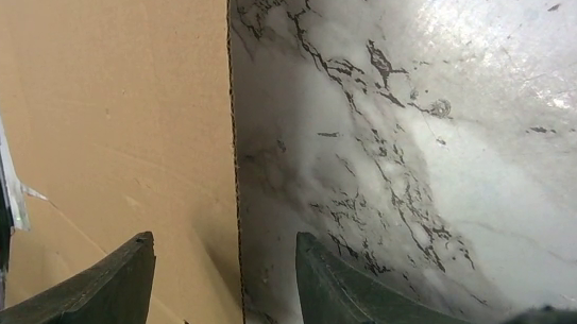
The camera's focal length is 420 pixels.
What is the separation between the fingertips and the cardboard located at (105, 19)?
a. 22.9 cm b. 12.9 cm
b
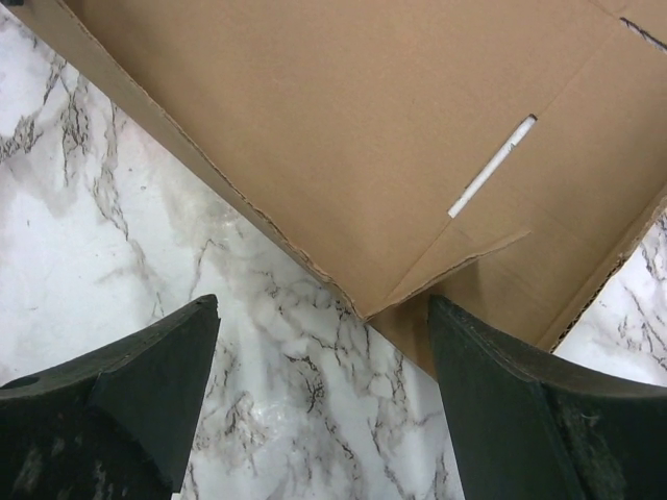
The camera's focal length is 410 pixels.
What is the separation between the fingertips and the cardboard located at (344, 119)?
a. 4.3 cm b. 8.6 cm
b
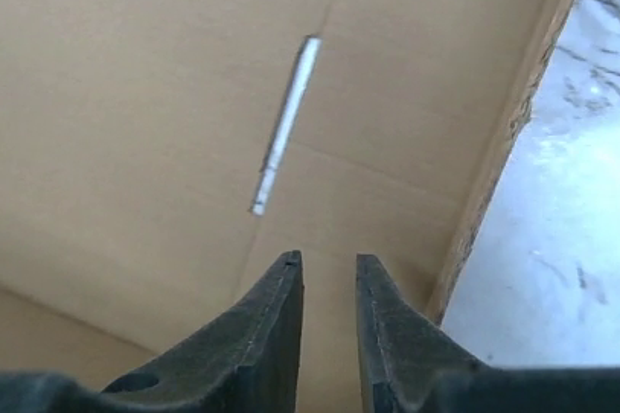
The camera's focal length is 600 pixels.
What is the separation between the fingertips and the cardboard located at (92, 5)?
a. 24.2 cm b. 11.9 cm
b
